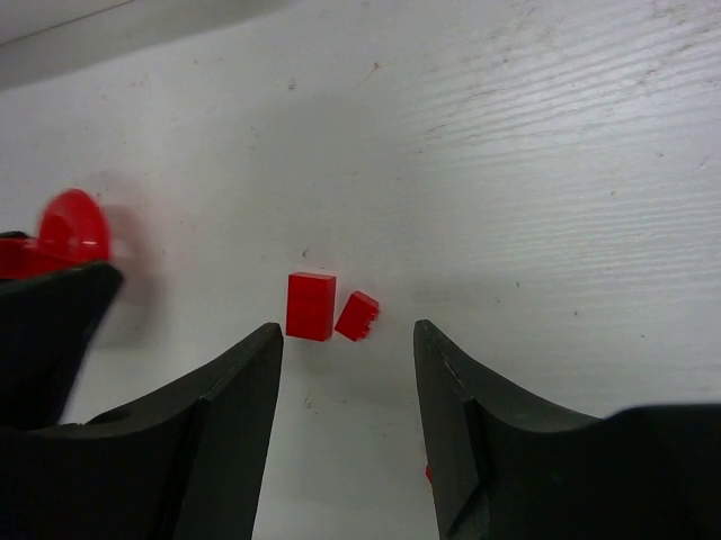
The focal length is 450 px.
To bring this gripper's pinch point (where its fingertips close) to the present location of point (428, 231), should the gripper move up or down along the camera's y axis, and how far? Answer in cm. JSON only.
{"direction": "up", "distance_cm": 3.4}

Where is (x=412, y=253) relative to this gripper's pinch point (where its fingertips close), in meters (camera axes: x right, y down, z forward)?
(0.023, -0.026, 0.012)

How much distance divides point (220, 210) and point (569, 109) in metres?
0.134

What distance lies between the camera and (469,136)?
151mm

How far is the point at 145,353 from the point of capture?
0.665 feet

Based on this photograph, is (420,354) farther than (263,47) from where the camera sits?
No

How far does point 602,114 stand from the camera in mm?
139

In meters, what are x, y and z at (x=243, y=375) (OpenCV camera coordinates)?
(-0.027, 0.023, 0.101)

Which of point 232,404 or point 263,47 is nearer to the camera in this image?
point 232,404

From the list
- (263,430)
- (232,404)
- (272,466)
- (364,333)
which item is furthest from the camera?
(272,466)

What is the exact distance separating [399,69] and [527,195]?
0.205 ft

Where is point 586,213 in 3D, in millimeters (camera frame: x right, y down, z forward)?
(73, -20, 144)

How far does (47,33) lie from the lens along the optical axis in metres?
0.196

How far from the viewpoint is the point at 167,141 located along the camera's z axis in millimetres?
185

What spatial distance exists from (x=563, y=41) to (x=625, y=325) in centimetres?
9.4

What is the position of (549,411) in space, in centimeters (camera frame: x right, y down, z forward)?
(3.1, 2.3, 7.3)

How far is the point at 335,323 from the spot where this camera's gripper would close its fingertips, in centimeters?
2.5

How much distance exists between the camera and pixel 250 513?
10.5 centimetres

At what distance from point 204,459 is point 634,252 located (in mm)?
137

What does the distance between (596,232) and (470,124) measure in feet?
0.179

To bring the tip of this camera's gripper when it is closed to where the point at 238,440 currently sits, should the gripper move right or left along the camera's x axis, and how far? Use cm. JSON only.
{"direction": "left", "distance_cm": 2.2}

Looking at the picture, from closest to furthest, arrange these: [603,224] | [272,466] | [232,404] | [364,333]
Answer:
1. [232,404]
2. [603,224]
3. [364,333]
4. [272,466]

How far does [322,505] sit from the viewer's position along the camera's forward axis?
0.186 metres

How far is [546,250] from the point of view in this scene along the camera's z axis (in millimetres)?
148

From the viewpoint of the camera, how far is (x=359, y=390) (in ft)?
0.572

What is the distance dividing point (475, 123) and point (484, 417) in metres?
0.111

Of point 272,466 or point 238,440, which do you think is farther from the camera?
point 272,466
